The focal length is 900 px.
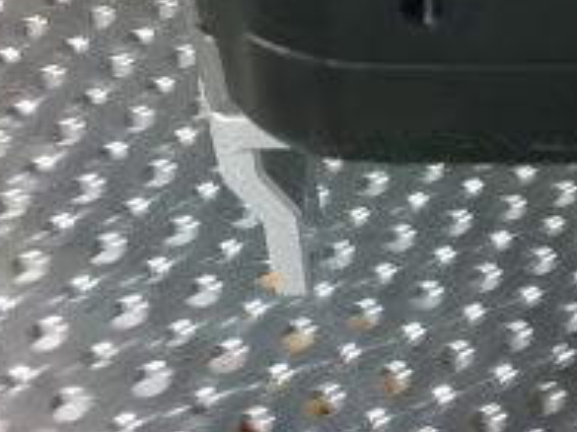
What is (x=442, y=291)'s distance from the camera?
25.7 centimetres

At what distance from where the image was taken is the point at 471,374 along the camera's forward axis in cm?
24.6

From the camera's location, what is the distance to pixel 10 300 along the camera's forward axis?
24.3 cm

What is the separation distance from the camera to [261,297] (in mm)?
251

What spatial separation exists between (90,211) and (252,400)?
70 millimetres

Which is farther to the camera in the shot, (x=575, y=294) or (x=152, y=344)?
(x=575, y=294)

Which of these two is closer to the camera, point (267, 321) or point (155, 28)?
point (267, 321)

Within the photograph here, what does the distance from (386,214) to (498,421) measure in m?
0.070

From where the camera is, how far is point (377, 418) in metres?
0.237

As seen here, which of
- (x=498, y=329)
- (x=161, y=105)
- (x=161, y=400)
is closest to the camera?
(x=161, y=400)

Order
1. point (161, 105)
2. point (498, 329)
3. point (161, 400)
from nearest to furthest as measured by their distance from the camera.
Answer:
point (161, 400) → point (498, 329) → point (161, 105)

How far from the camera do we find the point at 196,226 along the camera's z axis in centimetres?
26.0

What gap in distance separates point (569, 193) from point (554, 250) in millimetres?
23

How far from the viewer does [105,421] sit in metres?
0.230

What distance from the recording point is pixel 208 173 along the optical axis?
27.0 centimetres

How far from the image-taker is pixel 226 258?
25.6 cm

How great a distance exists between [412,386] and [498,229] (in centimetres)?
6.0

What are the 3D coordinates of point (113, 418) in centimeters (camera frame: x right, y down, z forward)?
(-4.3, 5.0, 23.0)

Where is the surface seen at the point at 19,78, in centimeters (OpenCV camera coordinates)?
(-7.8, -4.0, 27.8)

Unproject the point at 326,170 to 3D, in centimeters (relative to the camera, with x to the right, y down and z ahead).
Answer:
(1.2, -1.4, 27.4)

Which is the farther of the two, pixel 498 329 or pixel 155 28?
pixel 155 28

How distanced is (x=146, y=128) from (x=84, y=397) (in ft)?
0.275
